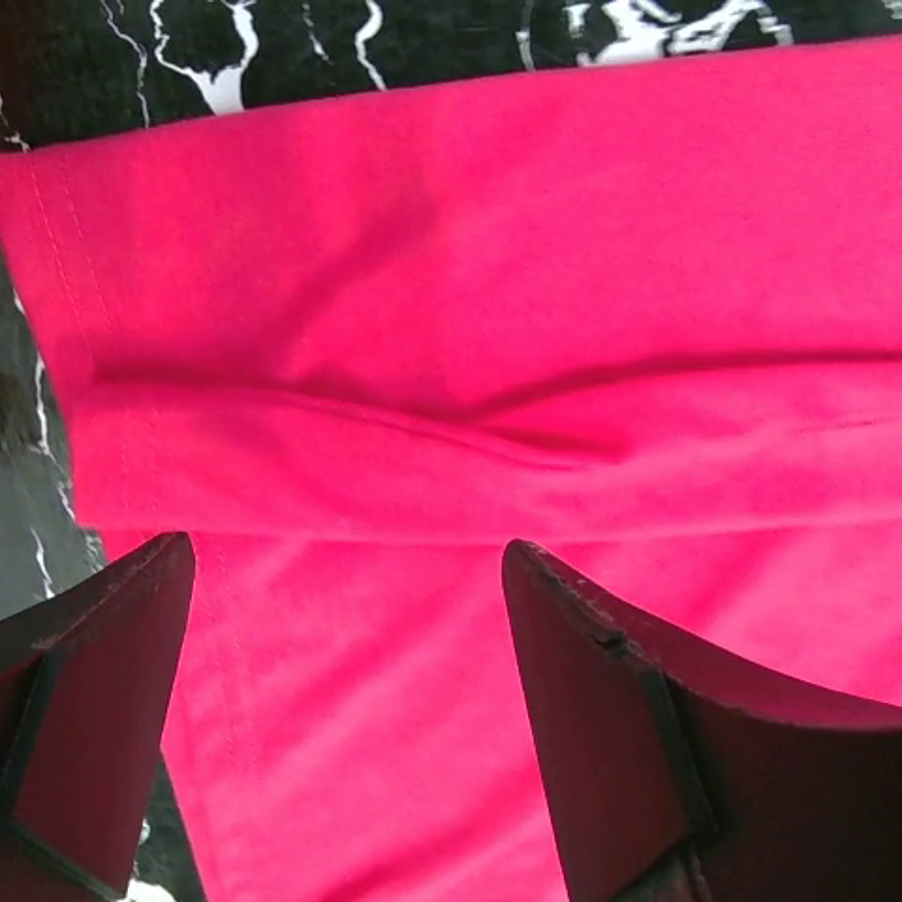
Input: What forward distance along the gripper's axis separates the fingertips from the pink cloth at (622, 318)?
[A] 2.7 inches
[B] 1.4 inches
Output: [A] 2.7 inches
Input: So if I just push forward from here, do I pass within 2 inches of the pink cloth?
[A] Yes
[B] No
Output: [B] No
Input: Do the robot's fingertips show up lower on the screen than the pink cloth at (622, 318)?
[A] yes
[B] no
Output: [A] yes
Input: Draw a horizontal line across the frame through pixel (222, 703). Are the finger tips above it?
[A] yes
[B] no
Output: [A] yes
